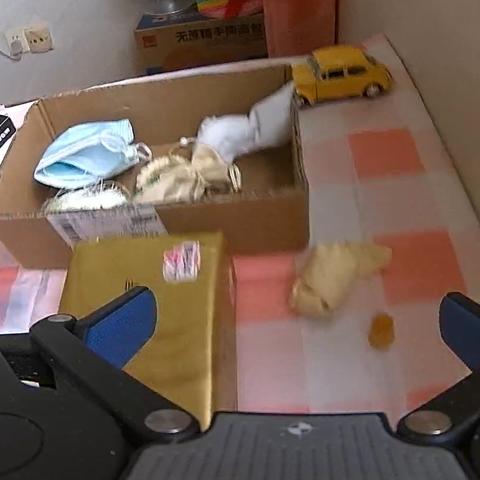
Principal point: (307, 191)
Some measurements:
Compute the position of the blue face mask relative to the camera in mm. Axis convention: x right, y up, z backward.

[-162, 33, -316]

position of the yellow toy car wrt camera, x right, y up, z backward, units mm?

[40, 111, -402]

